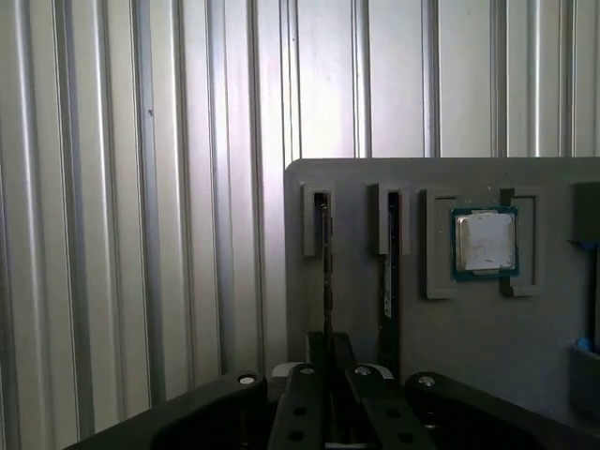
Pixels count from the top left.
1. Tell me the distance from the viewpoint to the grey holder located at (525, 367). Answer in a sentence.
From where the picture was taken, the grey holder located at (525, 367) is about 20.7 cm away.
2. Is the square silver processor chip located at (485, 242) less than 11 cm away from where the picture was taken?
no
3. Does the ribbed metal table located at (142, 235) fall at a range of less than 30 cm from the camera?
yes
4. Give the depth of the ram located at (325, 254) relative to the camera. Answer in a sentence.
Measured from the camera, the ram located at (325, 254) is 18.3 cm away.
5. What depth does the camera see the surface at (307, 74) at? Answer in a sentence.
The surface at (307, 74) has a depth from the camera of 20.1 cm.
